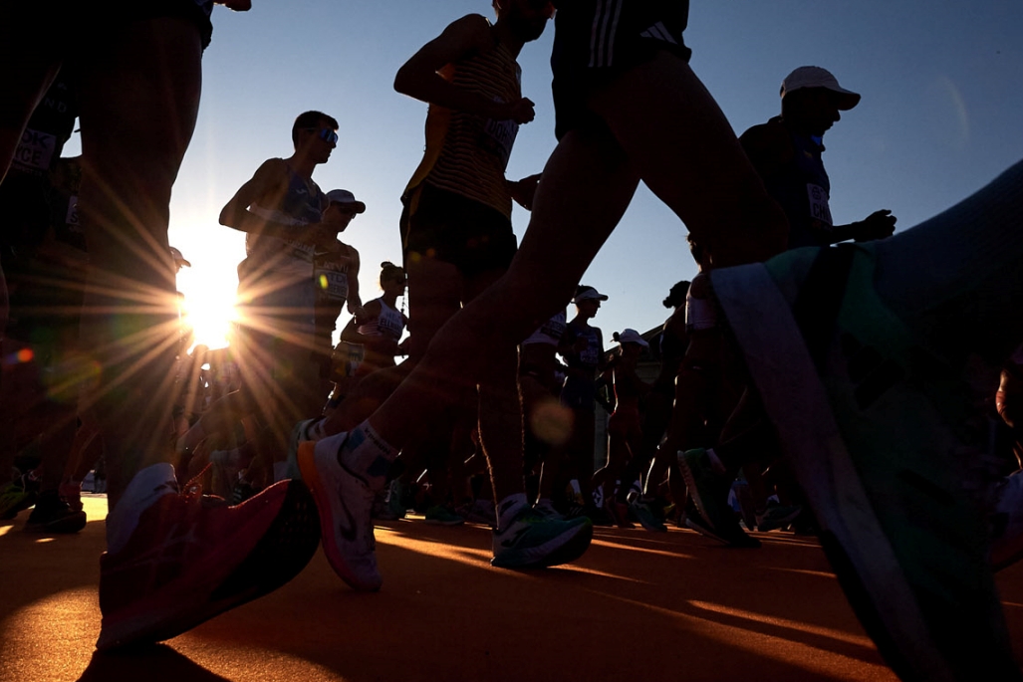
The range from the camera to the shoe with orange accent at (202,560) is 3 ft.
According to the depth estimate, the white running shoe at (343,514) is 5 ft from the camera.
